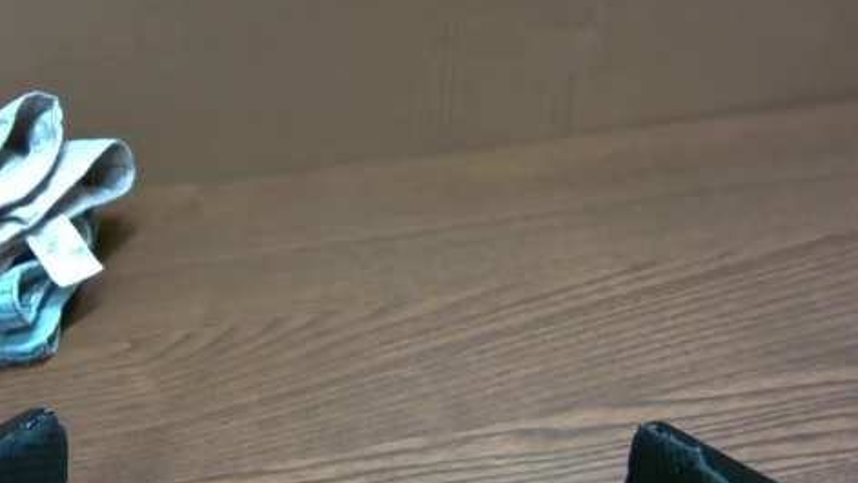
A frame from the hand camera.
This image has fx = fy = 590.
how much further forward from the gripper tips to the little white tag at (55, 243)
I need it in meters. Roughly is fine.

Estimated 0.28 m.

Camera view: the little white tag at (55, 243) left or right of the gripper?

I'd say left.

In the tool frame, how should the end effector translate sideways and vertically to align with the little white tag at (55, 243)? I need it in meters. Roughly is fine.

It's 0.20 m left and 0.11 m down in the gripper's frame.

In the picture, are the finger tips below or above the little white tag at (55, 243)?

The finger tips appear below the little white tag at (55, 243) in the picture.

